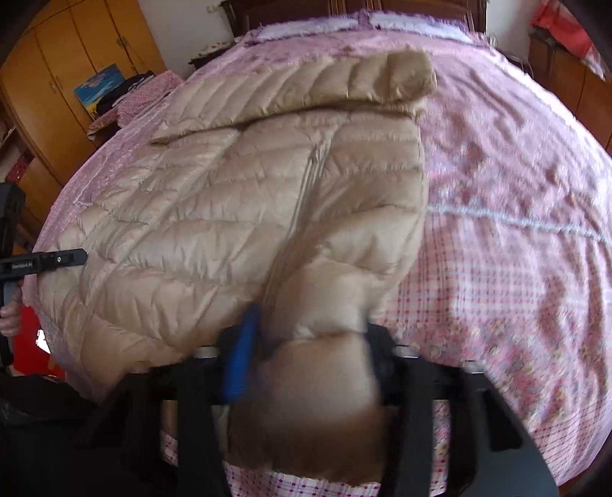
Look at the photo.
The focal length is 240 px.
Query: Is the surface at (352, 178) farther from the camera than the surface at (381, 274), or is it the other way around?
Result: surface at (352, 178)
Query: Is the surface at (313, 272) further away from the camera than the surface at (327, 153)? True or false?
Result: False
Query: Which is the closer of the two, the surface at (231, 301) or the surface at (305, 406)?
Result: surface at (305, 406)
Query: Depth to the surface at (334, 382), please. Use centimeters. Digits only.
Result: 6.9
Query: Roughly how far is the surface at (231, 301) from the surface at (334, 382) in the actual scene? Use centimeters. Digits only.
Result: 8.9
